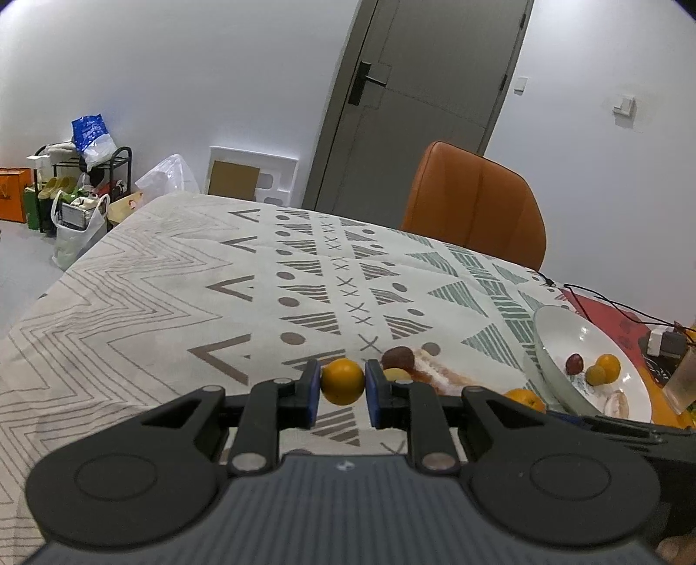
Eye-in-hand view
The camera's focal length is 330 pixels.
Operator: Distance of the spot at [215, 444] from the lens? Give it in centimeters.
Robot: 7.9 centimeters
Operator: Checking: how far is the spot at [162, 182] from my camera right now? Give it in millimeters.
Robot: 1267 millimeters
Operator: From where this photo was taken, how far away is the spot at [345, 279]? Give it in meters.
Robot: 0.341 meters
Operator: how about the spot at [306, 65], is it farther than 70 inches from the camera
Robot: no
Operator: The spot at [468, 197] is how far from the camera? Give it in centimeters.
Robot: 75.9 centimeters
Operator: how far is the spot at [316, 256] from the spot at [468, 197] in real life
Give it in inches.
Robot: 22.0 inches
